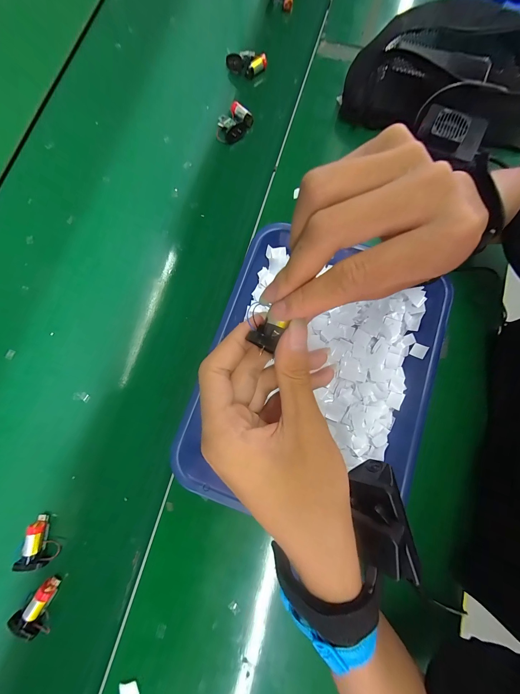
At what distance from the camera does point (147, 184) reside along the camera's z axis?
1.261 feet

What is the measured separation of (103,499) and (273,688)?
29.5 centimetres

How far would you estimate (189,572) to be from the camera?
293 millimetres

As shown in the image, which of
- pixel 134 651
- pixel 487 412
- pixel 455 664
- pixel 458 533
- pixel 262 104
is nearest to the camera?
pixel 455 664

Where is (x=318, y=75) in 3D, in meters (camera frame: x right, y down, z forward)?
(0.097, -0.449, 0.421)

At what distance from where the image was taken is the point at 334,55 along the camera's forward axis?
1.409 ft

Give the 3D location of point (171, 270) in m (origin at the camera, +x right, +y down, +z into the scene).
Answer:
(-0.126, -0.109, 0.364)

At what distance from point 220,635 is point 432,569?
0.812 ft

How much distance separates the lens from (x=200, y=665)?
0.883 feet

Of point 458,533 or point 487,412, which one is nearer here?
point 458,533

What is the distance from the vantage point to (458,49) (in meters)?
0.35

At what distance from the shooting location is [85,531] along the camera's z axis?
323 millimetres

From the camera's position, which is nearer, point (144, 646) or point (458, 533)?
point (144, 646)

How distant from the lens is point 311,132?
400mm

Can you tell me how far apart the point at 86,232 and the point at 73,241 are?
0.078 ft

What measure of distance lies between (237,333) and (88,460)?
397 mm

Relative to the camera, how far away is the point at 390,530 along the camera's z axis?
5.82 inches

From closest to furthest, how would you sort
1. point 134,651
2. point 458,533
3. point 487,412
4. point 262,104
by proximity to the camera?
point 134,651 < point 458,533 < point 487,412 < point 262,104

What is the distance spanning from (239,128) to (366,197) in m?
0.40

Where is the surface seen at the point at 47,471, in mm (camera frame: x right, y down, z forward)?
(-300, 175, 359)

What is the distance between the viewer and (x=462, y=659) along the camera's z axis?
0.23 meters

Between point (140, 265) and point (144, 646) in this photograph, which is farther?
point (140, 265)
